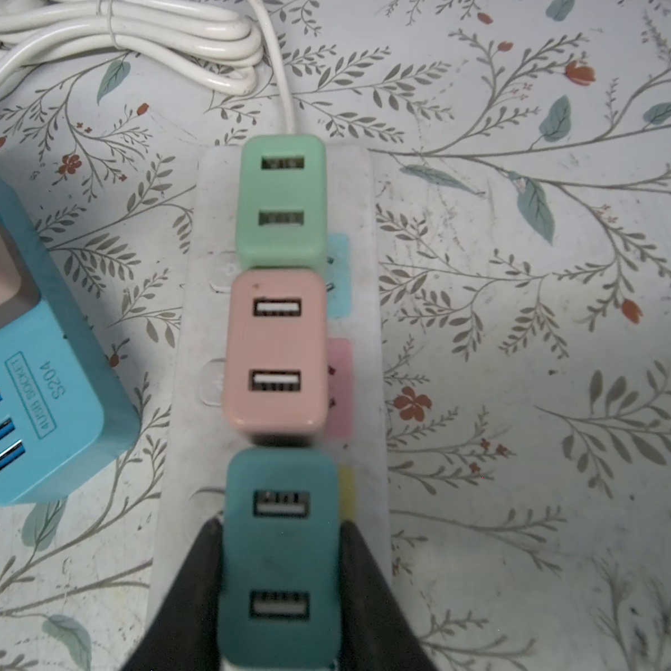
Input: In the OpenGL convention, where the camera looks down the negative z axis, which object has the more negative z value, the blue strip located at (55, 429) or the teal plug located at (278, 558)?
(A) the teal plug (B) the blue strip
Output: (B)
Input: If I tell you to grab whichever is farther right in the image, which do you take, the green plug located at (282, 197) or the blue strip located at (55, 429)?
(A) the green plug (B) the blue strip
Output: (A)
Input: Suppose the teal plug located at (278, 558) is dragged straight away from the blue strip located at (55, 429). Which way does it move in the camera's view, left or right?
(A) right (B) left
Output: (A)
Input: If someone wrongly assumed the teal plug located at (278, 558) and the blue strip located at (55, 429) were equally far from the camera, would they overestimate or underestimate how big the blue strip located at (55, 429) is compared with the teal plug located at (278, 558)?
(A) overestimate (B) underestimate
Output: (B)
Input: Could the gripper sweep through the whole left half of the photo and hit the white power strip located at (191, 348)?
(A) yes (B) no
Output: (A)
